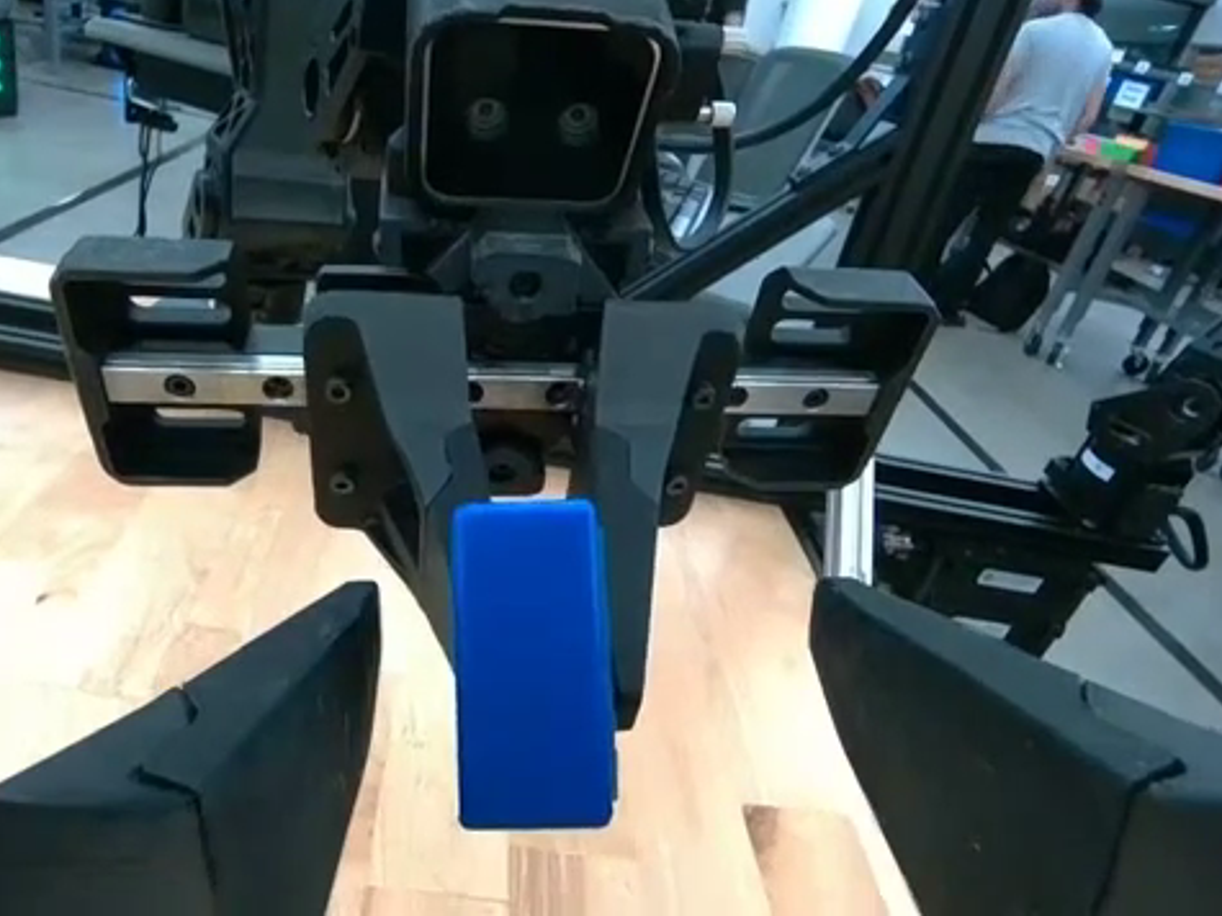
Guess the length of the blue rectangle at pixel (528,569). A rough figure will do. about 4 cm
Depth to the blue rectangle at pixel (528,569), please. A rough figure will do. about 9 cm
